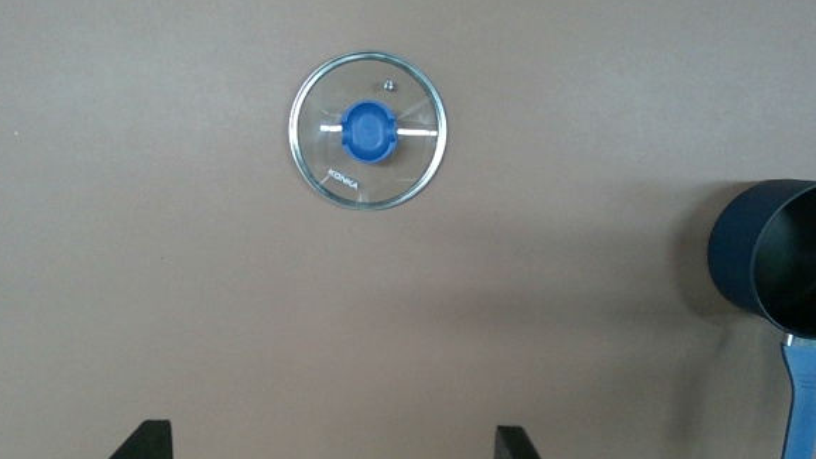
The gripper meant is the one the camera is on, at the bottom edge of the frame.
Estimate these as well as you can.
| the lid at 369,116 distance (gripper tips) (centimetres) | 43.9 |
